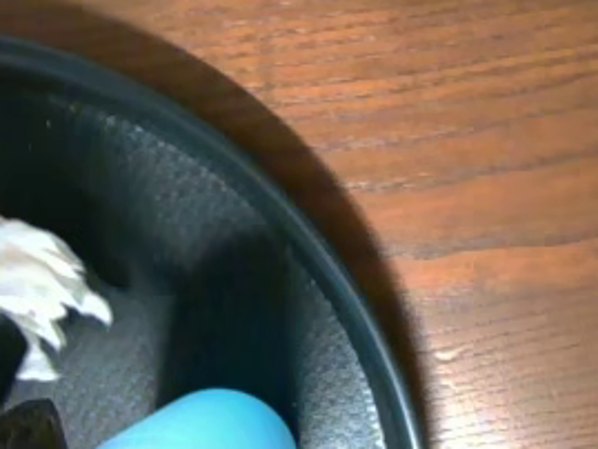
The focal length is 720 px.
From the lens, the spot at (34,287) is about 259mm away.
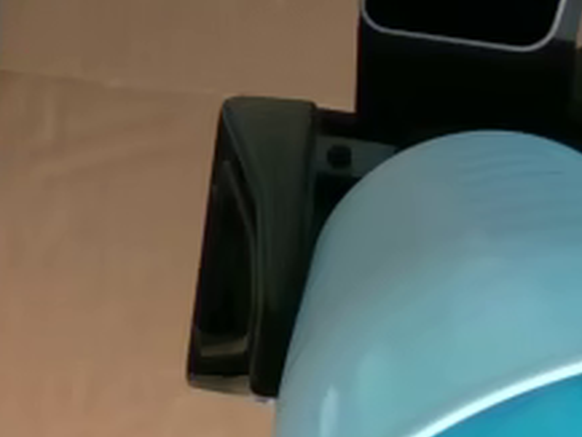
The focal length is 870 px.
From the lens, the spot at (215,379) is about 176mm away.
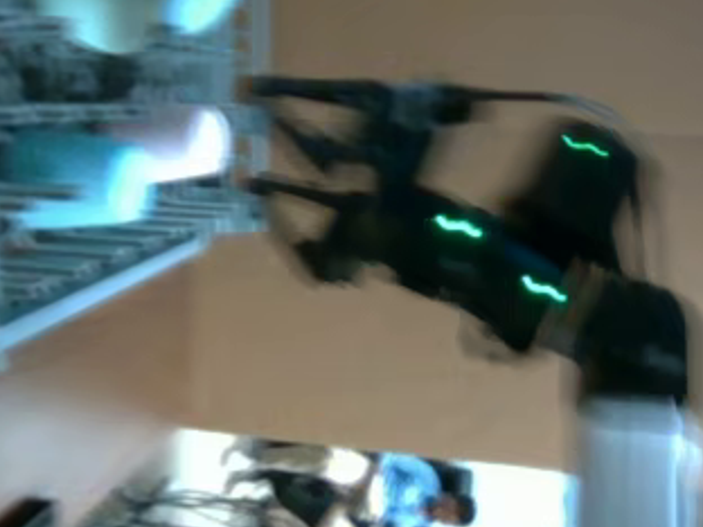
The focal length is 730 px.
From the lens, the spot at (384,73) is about 832mm away.
